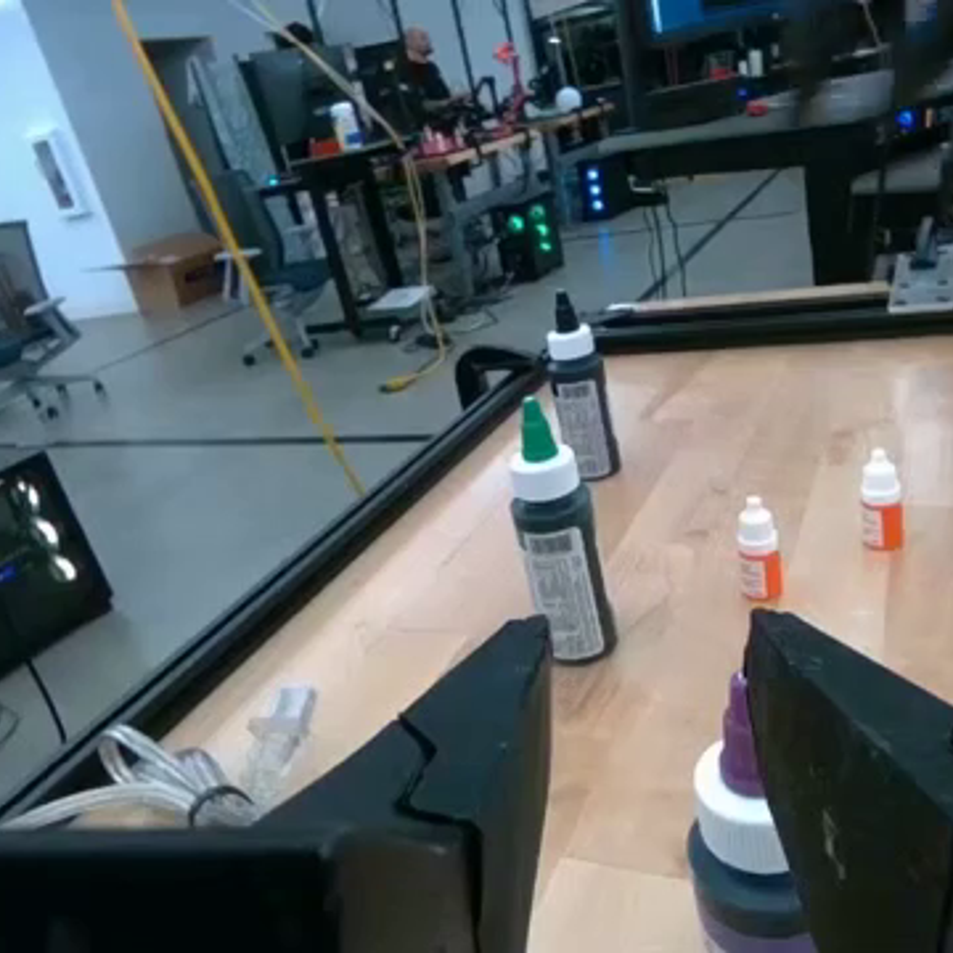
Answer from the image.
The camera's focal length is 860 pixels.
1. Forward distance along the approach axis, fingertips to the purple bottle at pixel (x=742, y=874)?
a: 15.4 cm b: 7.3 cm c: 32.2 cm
b
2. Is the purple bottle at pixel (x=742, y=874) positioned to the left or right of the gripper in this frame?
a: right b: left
a
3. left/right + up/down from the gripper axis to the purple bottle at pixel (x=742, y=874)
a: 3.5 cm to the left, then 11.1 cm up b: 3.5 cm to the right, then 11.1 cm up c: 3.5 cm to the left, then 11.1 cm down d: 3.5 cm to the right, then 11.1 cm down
d
